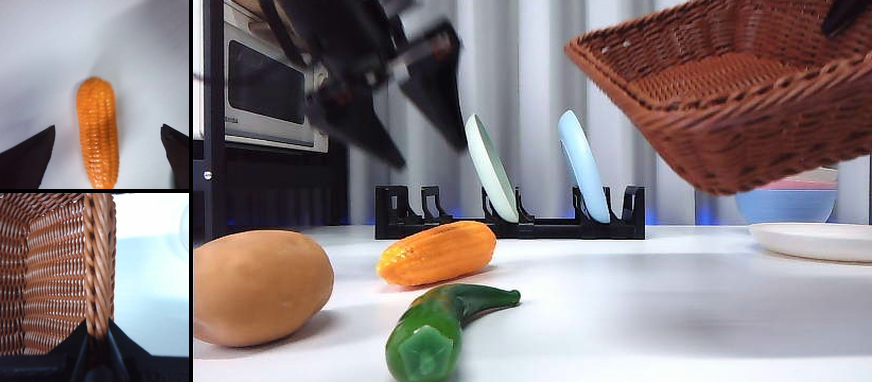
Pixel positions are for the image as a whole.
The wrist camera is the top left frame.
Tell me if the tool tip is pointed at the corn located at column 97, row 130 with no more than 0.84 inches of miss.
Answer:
No.
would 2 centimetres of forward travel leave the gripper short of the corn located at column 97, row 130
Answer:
Yes.
